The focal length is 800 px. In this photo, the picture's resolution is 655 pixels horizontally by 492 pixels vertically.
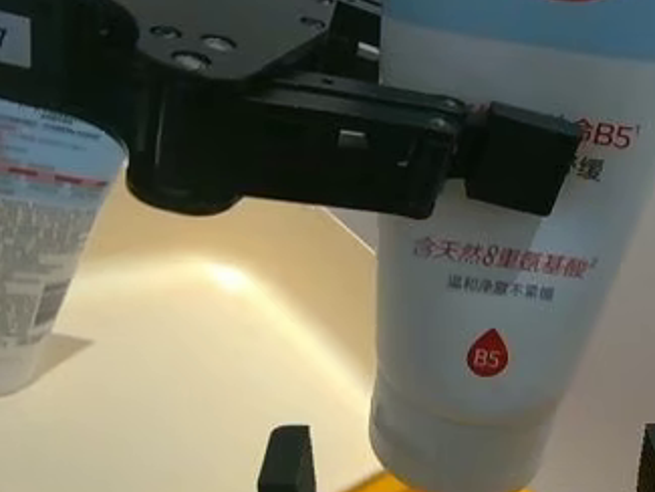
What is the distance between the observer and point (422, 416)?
0.615 feet

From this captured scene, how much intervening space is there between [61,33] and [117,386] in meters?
0.328

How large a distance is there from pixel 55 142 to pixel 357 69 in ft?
0.697

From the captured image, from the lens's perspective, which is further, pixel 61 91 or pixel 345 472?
pixel 345 472

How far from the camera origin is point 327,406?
1.610ft

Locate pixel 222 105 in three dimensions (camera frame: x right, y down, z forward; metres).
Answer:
(-0.016, -0.021, 0.126)

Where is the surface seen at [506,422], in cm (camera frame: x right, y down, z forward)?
(4.2, 4.2, 18.2)

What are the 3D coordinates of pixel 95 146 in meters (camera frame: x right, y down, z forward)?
(-0.098, -0.042, 0.359)

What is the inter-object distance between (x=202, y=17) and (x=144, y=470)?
309 mm

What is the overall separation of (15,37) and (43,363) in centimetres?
32.5

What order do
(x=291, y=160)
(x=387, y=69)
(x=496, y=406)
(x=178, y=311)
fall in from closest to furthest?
(x=291, y=160) → (x=387, y=69) → (x=496, y=406) → (x=178, y=311)

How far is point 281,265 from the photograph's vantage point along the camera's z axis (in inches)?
21.98

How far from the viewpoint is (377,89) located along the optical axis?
13.8 centimetres

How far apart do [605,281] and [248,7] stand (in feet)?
0.302

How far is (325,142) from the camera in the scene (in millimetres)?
132

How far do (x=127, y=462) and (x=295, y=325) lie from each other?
169 millimetres

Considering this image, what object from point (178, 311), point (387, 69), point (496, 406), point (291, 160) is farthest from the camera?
point (178, 311)

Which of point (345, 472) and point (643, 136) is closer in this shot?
point (643, 136)

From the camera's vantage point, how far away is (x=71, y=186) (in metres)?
0.362

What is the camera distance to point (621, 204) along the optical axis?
0.516 feet

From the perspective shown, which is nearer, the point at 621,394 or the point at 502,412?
the point at 502,412

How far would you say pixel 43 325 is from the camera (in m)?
0.399

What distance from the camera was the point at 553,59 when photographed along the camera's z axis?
14.4 cm
